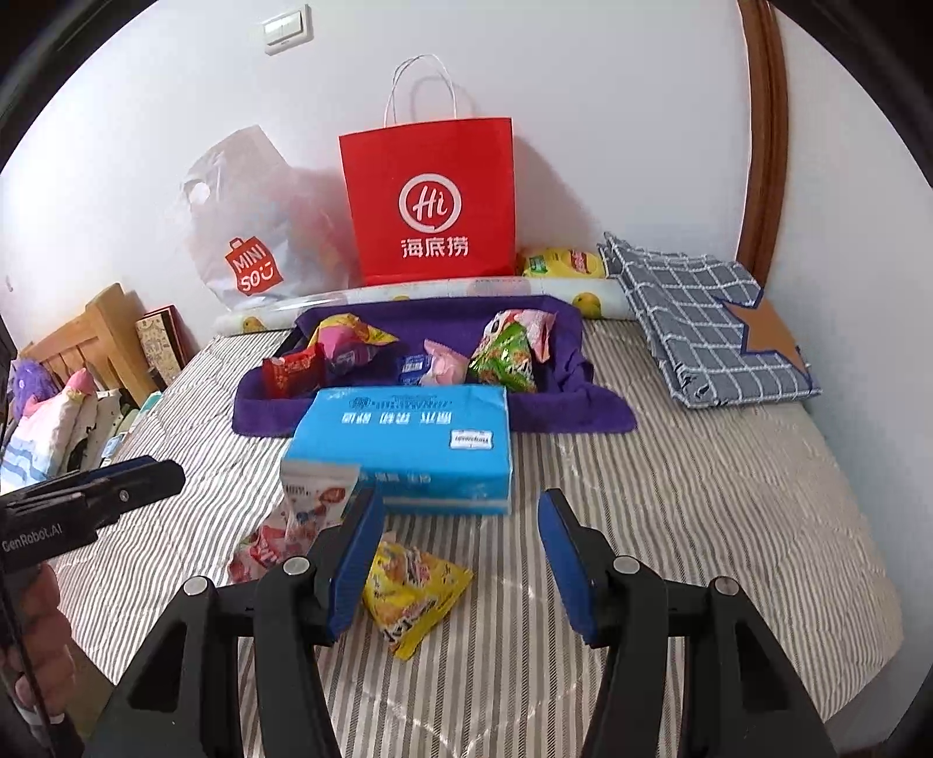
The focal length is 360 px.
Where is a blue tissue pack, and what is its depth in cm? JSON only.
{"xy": [435, 448], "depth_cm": 22.5}
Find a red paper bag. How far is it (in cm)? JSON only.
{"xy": [432, 188], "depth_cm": 40.8}
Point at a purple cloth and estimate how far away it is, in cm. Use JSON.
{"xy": [568, 401], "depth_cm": 28.9}
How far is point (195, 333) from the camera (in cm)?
71.3
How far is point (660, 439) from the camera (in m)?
0.293
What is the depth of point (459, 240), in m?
0.456
